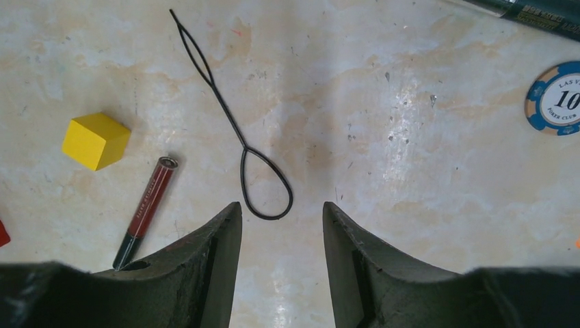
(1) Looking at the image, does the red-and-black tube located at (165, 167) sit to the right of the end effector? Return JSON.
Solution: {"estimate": false}
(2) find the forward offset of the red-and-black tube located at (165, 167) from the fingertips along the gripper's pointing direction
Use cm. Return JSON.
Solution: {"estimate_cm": 4.6}
